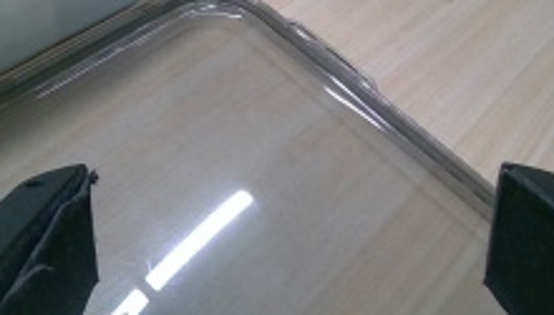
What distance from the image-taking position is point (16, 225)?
7.1 centimetres

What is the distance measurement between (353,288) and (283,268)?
0.067 ft

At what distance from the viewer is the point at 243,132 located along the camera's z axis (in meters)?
0.174

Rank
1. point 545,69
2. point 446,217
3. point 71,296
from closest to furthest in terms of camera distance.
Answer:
point 71,296 < point 446,217 < point 545,69

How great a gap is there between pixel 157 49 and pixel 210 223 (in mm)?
66

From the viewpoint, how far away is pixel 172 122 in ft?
0.558

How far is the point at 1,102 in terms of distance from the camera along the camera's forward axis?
15.8 cm

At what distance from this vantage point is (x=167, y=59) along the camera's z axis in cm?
18.3

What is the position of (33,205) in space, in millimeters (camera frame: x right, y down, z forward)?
(-35, 7, 77)

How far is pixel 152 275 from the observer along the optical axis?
0.143 m

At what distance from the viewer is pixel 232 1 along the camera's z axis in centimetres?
20.3

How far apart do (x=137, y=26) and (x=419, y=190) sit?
0.109 m

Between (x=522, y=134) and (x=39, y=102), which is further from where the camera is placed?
(x=522, y=134)

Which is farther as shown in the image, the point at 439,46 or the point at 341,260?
the point at 439,46

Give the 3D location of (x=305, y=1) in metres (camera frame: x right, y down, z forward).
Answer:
(0.011, -0.061, 0.214)

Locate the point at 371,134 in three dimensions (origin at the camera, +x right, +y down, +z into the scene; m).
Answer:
(0.031, -0.008, 0.185)

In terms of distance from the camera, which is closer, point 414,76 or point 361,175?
point 361,175

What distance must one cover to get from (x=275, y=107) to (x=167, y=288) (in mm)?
71

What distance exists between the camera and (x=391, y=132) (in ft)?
0.614

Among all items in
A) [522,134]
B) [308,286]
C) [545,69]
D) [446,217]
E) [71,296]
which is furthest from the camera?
[545,69]

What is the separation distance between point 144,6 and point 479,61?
0.423ft

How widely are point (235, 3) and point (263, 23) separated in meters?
0.013

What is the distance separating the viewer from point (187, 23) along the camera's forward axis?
192mm
